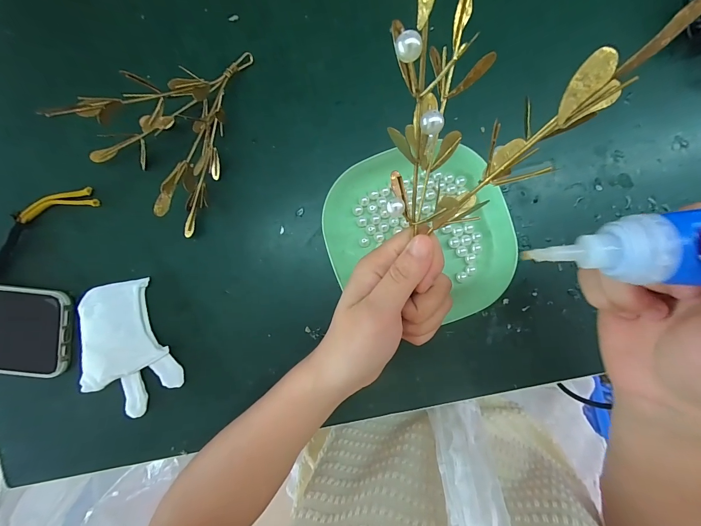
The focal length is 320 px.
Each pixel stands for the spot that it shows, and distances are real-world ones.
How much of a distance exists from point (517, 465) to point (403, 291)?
0.215 meters

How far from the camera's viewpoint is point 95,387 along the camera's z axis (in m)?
0.292

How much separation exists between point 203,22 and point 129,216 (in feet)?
0.631

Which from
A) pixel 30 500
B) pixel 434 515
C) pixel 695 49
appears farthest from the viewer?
pixel 30 500

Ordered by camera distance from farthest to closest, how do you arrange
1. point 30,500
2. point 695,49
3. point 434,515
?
point 30,500 → point 695,49 → point 434,515

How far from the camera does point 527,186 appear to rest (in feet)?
0.922

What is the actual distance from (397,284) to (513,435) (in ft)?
0.786

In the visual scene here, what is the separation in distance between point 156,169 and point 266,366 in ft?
0.704

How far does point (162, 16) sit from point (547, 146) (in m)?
0.374

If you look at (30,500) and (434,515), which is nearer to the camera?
(434,515)

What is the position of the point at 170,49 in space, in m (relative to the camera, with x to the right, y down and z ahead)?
(-0.167, -0.199, 0.300)

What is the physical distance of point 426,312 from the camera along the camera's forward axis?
0.646ft

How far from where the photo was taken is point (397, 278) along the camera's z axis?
181mm

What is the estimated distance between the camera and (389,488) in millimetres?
233

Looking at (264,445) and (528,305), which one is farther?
(528,305)

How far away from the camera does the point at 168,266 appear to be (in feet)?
0.970

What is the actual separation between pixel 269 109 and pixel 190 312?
0.201 m

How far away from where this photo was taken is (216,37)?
0.970 ft

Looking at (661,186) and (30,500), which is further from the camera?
(30,500)

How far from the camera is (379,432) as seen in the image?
0.311m

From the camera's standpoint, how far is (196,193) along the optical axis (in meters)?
0.287

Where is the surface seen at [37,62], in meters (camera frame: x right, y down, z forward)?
(-0.303, -0.194, 0.311)

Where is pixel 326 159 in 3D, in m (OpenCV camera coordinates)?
(-0.022, -0.094, 0.292)
